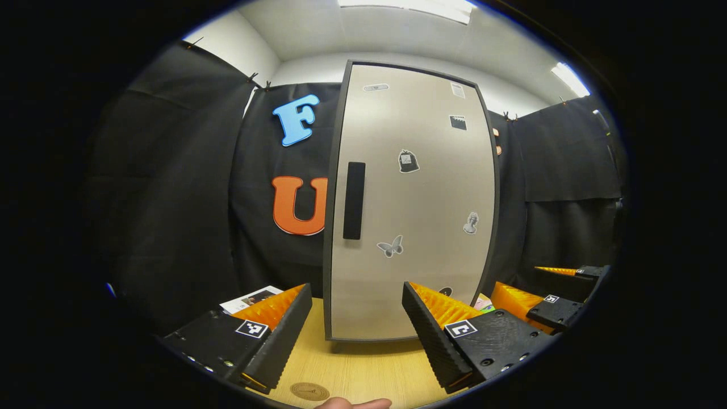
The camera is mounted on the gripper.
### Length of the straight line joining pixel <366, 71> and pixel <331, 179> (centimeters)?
32.3 centimeters

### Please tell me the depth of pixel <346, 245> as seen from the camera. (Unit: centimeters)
31.8 centimeters

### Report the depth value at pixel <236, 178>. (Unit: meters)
0.757 meters

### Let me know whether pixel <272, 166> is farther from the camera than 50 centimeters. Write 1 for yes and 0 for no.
1

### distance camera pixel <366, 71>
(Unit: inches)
12.8 inches

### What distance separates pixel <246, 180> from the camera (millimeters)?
765 millimeters

